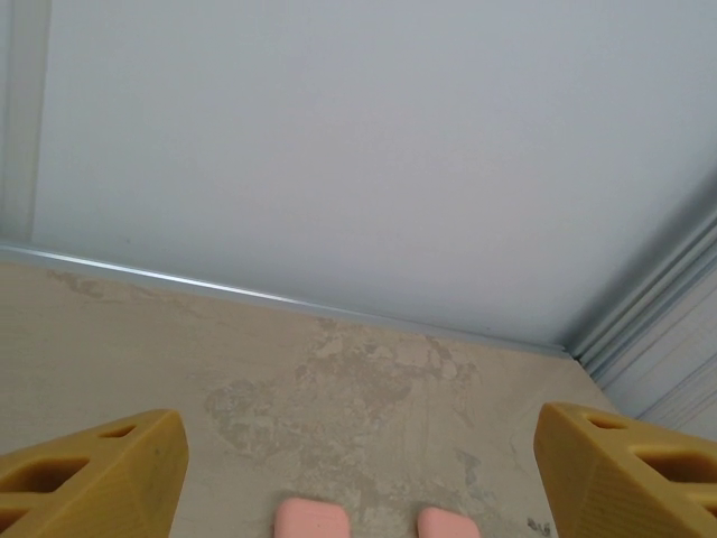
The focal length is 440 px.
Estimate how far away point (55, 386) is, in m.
0.347
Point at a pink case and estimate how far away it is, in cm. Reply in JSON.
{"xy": [303, 518], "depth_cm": 33.2}
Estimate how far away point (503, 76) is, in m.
0.531
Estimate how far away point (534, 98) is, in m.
0.558
